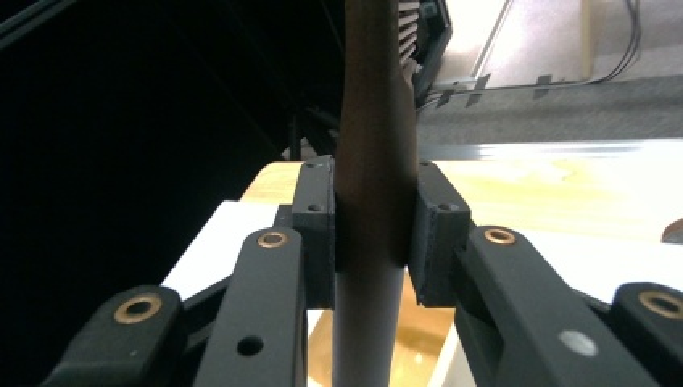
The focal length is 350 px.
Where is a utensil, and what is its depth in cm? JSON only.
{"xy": [374, 121], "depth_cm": 8.1}
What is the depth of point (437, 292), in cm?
8.5
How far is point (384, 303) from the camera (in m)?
0.10
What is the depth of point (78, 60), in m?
0.93
